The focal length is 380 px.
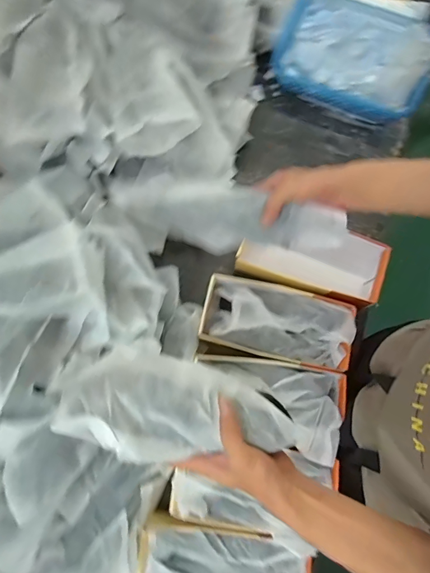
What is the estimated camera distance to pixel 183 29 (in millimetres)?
735

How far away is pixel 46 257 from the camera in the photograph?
0.581 meters

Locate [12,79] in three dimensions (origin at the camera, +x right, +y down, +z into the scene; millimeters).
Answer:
(-344, -351, 644)

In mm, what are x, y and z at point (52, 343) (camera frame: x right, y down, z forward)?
(-260, 91, 606)

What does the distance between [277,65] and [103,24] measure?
392 mm

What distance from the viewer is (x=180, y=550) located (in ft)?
2.085

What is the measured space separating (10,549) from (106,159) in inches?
25.38

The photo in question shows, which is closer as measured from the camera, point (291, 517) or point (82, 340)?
point (291, 517)

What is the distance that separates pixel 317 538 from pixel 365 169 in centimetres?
39.7

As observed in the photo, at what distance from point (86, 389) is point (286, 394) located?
414 mm

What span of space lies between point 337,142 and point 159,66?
0.440 m

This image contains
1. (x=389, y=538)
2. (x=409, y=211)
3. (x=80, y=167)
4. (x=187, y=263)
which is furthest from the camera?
(x=187, y=263)

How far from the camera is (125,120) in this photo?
657 mm

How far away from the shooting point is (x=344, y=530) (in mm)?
367

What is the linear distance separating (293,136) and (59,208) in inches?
22.16

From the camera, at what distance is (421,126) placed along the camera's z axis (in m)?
1.683

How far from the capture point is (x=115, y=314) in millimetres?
674

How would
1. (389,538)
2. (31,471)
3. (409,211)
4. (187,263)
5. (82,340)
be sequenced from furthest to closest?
(187,263) > (82,340) > (31,471) > (409,211) > (389,538)

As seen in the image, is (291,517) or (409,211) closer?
(291,517)

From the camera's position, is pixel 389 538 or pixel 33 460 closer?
pixel 389 538

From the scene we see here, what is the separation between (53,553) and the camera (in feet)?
2.104

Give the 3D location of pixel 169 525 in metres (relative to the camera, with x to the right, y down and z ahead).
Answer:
(-0.077, 0.403, 0.640)

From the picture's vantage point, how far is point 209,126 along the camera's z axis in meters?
0.720
